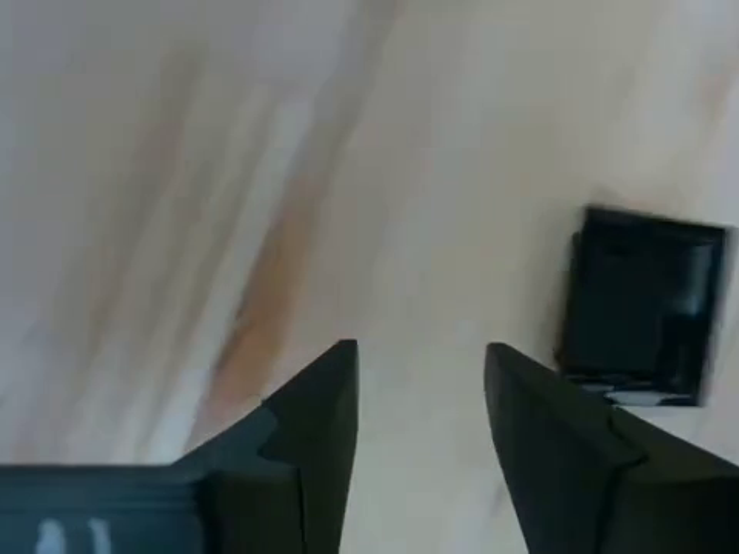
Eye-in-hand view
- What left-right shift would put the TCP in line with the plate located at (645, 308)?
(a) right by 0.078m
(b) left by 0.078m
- a
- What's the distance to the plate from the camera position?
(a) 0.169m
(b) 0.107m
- a
